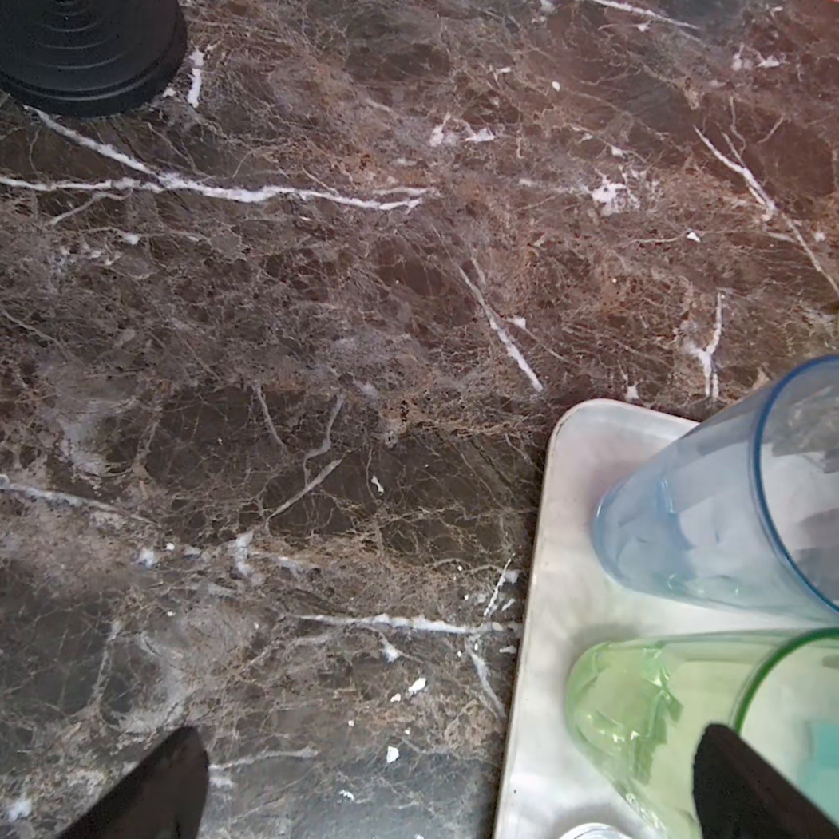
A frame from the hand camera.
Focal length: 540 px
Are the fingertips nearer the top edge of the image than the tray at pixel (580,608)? no
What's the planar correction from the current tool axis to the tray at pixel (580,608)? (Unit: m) right by 0.071 m and down by 0.110 m
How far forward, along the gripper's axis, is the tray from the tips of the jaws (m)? 0.155 m
